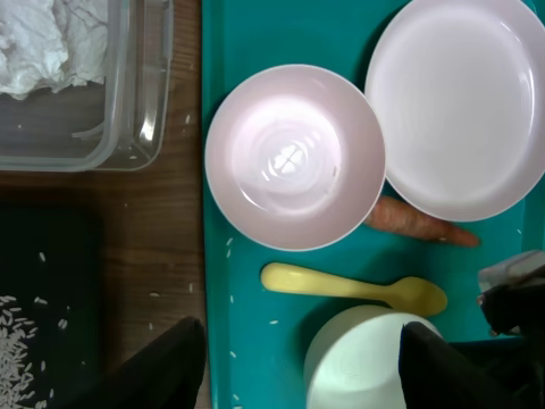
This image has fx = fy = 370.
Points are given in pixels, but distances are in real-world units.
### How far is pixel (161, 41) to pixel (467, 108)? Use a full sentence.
The direct distance between pixel (161, 41) and pixel (467, 108) works out to 0.246 meters.

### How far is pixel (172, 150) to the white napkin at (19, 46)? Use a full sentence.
The direct distance between pixel (172, 150) and the white napkin at (19, 46) works out to 0.101 meters.

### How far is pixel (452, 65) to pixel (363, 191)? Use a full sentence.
The direct distance between pixel (452, 65) and pixel (363, 191) works out to 0.139 meters.

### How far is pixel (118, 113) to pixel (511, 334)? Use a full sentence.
The direct distance between pixel (118, 113) and pixel (511, 334) works out to 0.236 meters.

